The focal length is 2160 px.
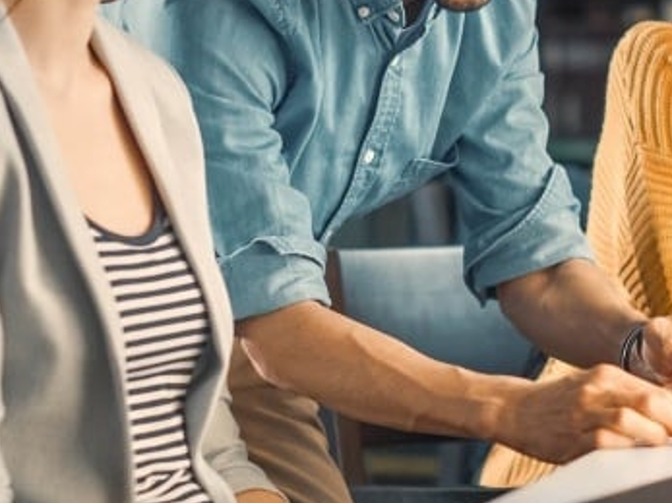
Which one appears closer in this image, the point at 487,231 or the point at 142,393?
the point at 142,393

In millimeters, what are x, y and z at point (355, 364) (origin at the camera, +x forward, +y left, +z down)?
(1971, -18, 103)

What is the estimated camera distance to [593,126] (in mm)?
4565

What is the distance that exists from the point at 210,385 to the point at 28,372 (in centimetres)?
18

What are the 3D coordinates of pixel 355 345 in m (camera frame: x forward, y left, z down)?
(1.98, -0.02, 0.09)

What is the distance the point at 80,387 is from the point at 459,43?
33.3 inches

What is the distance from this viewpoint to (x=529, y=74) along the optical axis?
95.1 inches

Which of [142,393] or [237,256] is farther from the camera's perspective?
[237,256]

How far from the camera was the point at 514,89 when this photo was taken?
7.87 ft

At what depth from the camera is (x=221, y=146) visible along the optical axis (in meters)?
2.05

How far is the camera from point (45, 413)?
1.62m

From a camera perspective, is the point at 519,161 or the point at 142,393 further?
the point at 519,161

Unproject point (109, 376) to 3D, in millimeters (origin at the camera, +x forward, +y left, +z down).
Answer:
(1620, 168, 92)

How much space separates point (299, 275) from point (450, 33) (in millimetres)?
409

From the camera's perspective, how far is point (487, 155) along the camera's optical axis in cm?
240

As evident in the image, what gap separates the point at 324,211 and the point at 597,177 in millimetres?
460

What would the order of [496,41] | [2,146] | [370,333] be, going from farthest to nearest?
[496,41] → [370,333] → [2,146]

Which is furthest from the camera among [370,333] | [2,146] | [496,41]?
[496,41]

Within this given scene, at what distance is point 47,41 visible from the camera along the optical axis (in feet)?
5.68

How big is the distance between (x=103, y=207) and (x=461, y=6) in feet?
1.89

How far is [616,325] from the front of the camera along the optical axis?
2.22 meters

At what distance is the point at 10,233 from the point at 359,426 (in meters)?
0.96

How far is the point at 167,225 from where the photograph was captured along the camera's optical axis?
1749 mm
